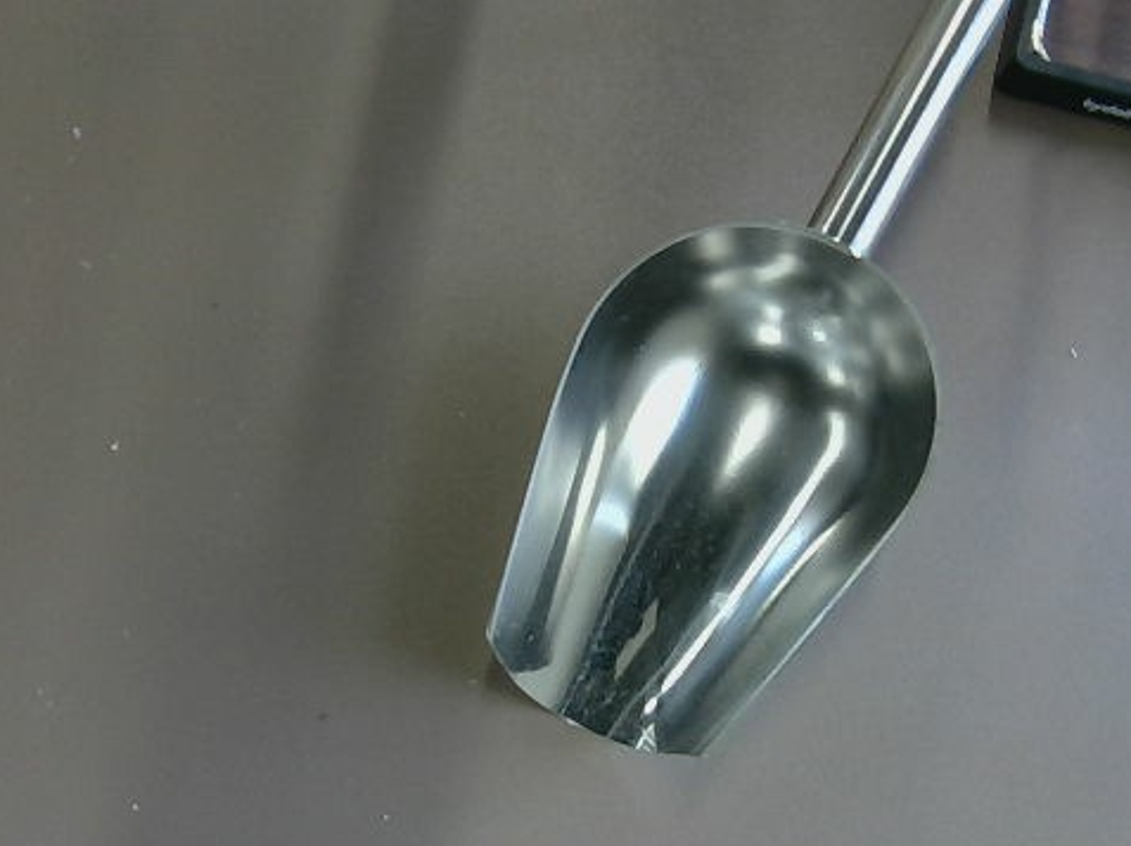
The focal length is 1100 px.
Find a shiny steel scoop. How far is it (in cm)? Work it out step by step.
Location: (714, 508)
Opposite edges: (625, 277), (934, 397)
Size in pixels = √((934 − 625)² + (397 − 277)²) = 331 px
Actual size ≈ 8.5 cm
Depth = focal length × actual size ÷ size in pixels = 1100 × 8.5 ÷ 331 = 28.2 cm
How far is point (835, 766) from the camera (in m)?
0.318
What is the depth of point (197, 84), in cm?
31.9
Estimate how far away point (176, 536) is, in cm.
31.1
